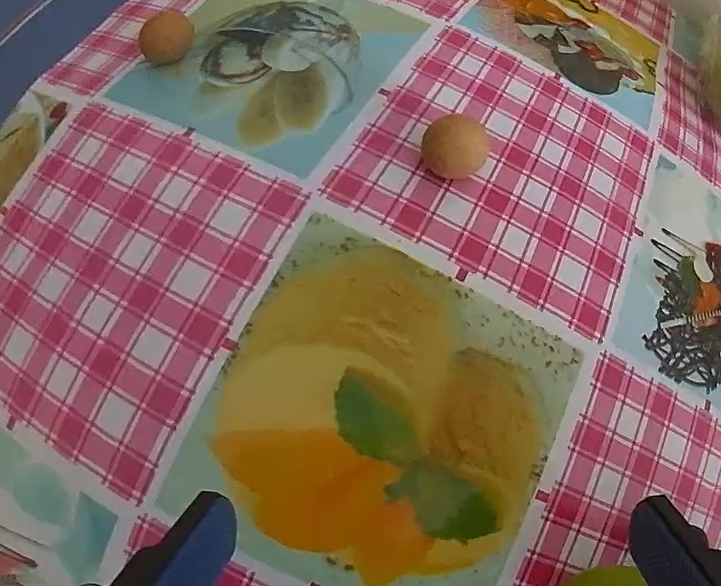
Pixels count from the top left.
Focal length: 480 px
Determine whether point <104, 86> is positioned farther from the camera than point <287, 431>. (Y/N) Y
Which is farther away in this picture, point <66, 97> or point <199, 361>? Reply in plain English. point <66, 97>
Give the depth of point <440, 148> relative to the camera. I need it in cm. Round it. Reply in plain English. 17 centimeters from the camera.
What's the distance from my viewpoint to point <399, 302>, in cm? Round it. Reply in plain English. I'd estimate 16 centimeters.
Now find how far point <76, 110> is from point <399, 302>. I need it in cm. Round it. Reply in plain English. Somewhere around 18 centimeters.
